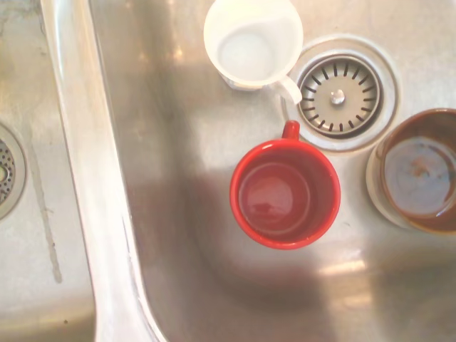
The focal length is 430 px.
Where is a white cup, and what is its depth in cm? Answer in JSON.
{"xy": [252, 35], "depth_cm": 42.1}
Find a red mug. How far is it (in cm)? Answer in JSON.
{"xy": [283, 187], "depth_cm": 45.0}
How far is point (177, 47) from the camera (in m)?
0.453
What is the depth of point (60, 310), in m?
0.456
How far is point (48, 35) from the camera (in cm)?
26.1
